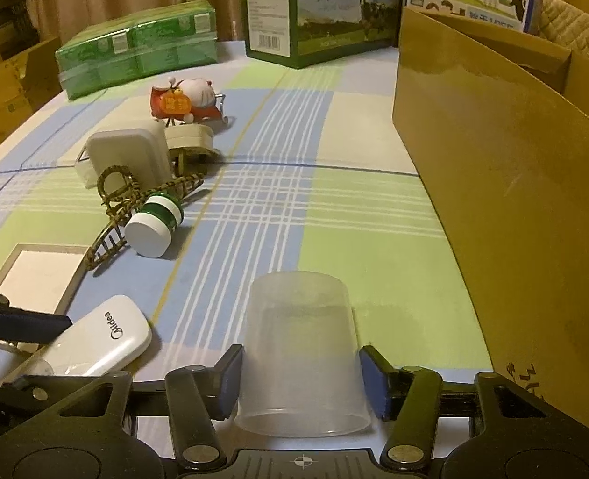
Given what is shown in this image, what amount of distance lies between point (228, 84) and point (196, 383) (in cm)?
43.5

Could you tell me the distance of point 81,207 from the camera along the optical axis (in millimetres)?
267

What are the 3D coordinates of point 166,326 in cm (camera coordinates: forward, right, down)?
(18.2, -7.2, 4.7)

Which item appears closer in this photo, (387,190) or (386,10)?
(387,190)

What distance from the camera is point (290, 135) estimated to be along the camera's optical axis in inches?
13.03

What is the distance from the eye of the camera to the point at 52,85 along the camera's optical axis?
0.94m

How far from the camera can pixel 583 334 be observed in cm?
8.8

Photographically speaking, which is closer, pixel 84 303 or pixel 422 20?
pixel 84 303

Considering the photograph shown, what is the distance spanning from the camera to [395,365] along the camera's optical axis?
0.16 meters

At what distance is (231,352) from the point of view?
0.413 ft

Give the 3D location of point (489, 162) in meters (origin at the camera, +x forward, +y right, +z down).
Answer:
(0.158, 0.100, -0.042)

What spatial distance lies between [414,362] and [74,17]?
6.444 ft

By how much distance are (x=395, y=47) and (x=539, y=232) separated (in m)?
0.62

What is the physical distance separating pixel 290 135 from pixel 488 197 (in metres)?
0.21

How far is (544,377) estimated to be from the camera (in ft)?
0.36

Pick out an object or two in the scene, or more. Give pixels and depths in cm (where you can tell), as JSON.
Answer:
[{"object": "cardboard box", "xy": [513, 189], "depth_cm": 13.7}, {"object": "green-and-white jar", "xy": [154, 226], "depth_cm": 20.4}, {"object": "checked tablecloth", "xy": [350, 207], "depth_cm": 25.3}, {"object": "overturned clear plastic cup", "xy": [301, 347]}]

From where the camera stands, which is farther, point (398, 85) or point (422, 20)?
point (398, 85)

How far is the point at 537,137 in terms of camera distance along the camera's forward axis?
4.44 inches
